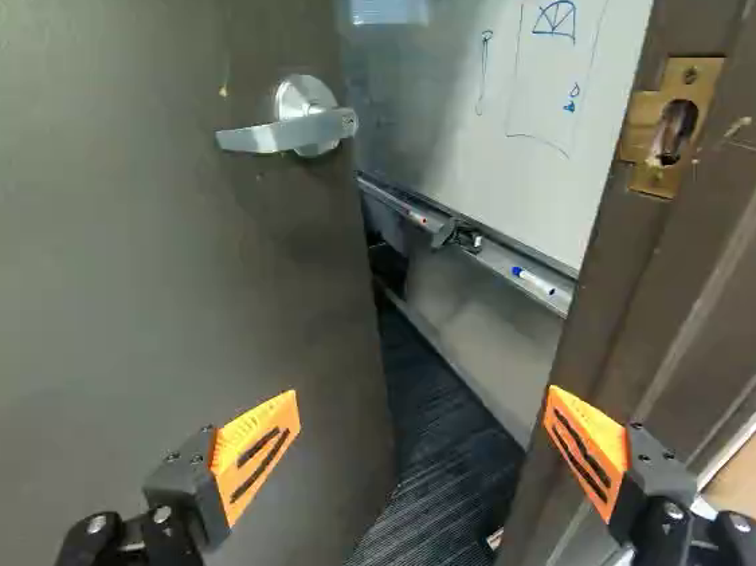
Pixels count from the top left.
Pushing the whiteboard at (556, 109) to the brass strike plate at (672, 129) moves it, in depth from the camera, closer
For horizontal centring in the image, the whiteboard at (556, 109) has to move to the left.
